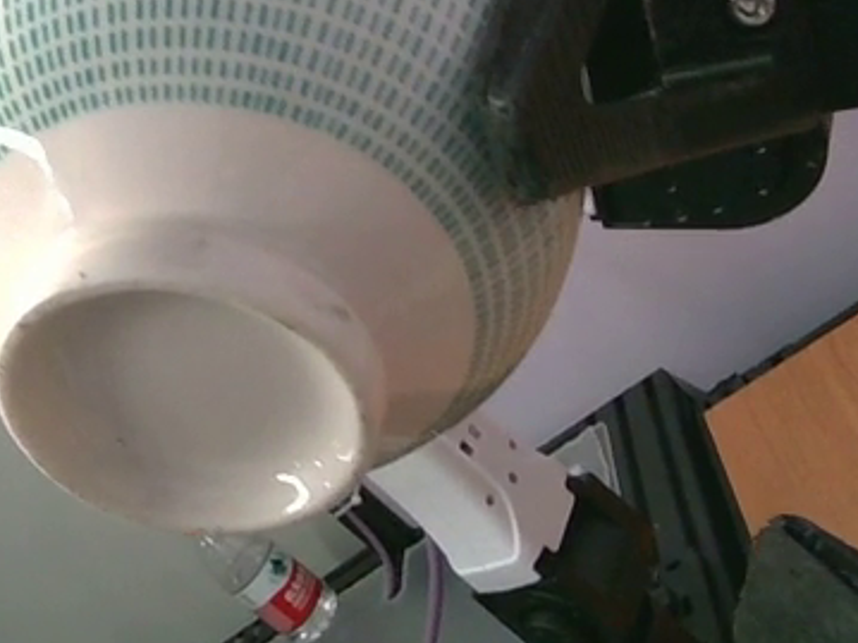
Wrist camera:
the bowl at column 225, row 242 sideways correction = 0.01 metres to the left.
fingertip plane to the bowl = 0.02 metres.
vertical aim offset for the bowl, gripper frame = 0.02 metres up.
